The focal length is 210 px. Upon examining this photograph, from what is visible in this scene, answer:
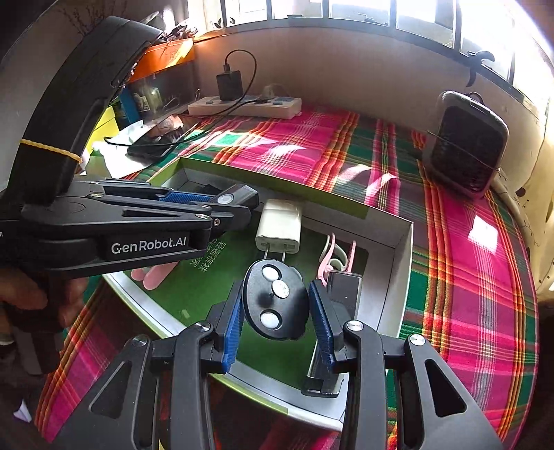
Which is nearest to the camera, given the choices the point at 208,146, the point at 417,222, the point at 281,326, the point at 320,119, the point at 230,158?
the point at 281,326

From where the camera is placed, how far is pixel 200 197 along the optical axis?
16.3 cm

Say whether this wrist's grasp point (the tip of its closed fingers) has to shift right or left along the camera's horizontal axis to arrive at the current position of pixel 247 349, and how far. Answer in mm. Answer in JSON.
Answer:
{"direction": "left", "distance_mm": 19}

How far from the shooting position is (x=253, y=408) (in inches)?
3.83

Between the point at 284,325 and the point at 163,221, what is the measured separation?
76mm

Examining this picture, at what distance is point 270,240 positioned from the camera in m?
0.156

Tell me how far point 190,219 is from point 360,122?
39.8cm

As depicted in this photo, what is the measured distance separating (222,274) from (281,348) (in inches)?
2.80

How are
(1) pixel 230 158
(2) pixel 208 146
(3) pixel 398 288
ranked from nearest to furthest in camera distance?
(3) pixel 398 288 → (1) pixel 230 158 → (2) pixel 208 146

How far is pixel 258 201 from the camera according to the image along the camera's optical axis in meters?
0.173

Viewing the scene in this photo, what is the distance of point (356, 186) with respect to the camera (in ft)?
0.730

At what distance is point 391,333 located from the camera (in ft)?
0.322

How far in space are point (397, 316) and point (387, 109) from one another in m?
0.428

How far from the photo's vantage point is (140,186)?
12.9cm

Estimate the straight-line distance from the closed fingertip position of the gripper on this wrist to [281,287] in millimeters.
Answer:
17

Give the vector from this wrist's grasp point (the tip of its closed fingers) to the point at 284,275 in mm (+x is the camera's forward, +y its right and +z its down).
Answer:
(-10, 4, -12)

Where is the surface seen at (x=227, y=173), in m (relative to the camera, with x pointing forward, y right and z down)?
(0.199, -0.047, -0.057)

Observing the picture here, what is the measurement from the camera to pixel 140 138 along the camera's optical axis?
28.8 cm

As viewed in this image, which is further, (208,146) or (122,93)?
(122,93)

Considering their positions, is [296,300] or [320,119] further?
[320,119]

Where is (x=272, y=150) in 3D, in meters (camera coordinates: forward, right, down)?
(0.268, -0.004, -0.108)

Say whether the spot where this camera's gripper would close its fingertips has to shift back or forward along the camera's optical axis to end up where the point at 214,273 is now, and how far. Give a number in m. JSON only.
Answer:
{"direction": "forward", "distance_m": 0.030}

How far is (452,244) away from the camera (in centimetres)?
16.5

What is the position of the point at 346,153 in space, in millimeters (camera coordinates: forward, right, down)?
(269, 99, -109)

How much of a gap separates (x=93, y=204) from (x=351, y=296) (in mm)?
139

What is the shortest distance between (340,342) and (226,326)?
0.149 feet
